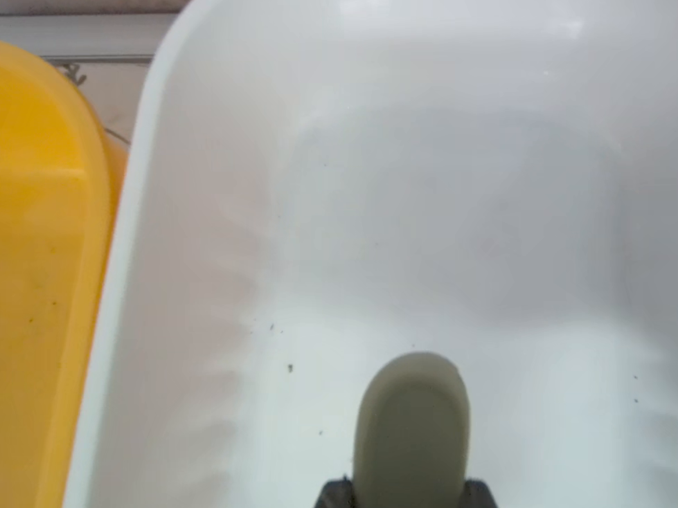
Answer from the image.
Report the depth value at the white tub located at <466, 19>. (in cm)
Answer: 14.3 cm
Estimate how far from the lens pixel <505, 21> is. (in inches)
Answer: 5.5 in
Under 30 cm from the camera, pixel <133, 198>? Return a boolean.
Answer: true
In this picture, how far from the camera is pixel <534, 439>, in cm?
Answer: 15.3 cm
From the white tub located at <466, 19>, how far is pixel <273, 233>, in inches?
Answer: 3.8 in
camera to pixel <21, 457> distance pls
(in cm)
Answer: 18.8 cm
